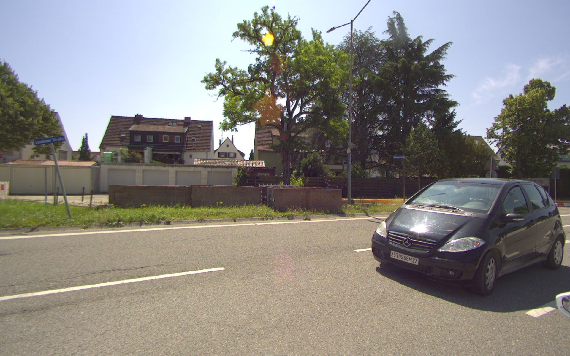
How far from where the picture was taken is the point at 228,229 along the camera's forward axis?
769 cm

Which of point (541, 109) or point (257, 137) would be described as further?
point (257, 137)

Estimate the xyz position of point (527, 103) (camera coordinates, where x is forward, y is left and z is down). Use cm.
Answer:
(2506, -2057, -632)

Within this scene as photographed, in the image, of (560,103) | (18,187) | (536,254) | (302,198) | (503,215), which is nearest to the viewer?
(503,215)

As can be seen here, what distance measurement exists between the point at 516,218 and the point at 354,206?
8.70 meters

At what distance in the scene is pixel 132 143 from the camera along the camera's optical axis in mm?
44484

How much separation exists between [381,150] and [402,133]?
19.8 ft

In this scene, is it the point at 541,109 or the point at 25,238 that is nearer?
the point at 25,238

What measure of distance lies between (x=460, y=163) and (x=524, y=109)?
6.88 m

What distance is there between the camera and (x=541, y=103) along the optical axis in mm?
27983

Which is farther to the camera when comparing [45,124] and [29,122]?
[45,124]

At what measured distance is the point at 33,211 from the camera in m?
8.07

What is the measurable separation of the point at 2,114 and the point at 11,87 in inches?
97.6

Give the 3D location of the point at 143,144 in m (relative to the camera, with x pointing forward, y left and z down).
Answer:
(45.77, 22.49, -5.37)

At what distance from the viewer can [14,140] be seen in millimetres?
17895

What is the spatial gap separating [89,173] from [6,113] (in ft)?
29.8

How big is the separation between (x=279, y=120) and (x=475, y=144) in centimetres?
2035

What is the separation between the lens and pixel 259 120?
19.5m

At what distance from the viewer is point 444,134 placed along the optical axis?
31367 mm

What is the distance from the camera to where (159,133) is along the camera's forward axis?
46683 millimetres

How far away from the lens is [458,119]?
37.2 metres

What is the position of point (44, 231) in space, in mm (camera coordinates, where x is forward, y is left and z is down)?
(6911, 5738, 1172)

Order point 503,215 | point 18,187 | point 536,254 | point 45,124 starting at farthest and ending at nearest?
point 18,187 → point 45,124 → point 536,254 → point 503,215
